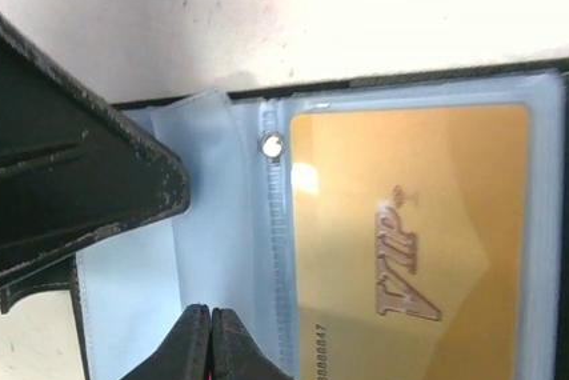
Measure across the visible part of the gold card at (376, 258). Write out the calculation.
Real size ≈ 5.3 cm
Edges: (296, 258), (520, 258)
Apparent size = 520 - 296 = 224 px
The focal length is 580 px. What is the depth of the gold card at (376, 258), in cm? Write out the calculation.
Depth = focal length * real size / apparent size = 580 * 5.3 / 224 = 13.7 cm
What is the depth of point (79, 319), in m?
0.204
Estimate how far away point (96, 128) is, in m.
0.136
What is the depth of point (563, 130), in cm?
12.1
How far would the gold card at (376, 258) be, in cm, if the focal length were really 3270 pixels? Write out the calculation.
Depth = focal length * real size / apparent size = 3270 * 5.3 / 224 = 77.4 cm
